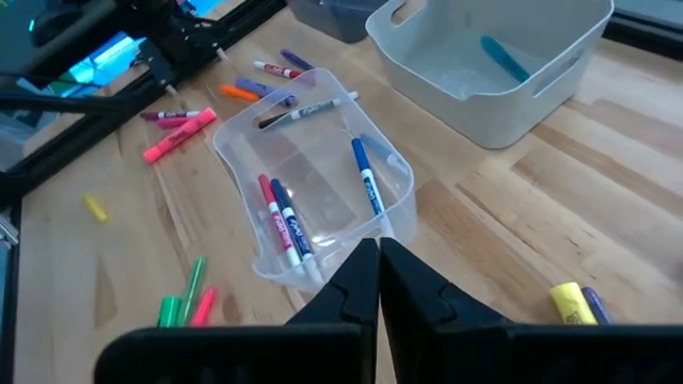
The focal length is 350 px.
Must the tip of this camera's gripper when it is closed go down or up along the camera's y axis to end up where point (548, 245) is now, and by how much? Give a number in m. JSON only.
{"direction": "down", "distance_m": 0.024}

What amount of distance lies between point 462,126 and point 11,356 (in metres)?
0.562

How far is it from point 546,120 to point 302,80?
314 millimetres

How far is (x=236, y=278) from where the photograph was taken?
35.2 centimetres

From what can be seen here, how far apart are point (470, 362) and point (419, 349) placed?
0.021 meters

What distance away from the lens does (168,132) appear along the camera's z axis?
0.536 m

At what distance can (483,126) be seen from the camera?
30.8cm

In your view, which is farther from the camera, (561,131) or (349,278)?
(561,131)

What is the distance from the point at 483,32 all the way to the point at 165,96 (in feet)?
1.688

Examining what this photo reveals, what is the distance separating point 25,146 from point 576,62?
0.875m

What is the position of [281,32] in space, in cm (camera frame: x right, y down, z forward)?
(-11.4, -27.1, 58.4)

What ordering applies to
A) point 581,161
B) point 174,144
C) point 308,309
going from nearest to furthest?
point 308,309, point 581,161, point 174,144

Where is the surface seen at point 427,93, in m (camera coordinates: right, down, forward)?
(0.080, -0.100, 0.349)

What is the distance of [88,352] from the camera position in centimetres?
36.3

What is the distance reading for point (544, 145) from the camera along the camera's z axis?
1.047ft

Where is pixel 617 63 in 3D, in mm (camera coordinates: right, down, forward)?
(266, -127, 339)

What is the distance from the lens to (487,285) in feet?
0.894

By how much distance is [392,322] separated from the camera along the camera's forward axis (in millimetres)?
85

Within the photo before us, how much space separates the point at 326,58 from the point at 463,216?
32.2cm

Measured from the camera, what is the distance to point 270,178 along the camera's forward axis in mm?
412

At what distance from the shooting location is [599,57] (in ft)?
1.147

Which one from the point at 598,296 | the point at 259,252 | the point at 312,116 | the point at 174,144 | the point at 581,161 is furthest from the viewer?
the point at 174,144

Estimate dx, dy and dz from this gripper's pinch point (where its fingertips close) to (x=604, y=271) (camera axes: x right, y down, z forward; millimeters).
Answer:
(177, 40, 142)

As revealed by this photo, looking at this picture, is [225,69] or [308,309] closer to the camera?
[308,309]

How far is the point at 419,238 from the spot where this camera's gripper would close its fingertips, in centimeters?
21.1

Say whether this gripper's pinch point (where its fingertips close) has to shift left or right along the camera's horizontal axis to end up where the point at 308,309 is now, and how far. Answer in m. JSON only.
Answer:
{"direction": "left", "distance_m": 0.018}
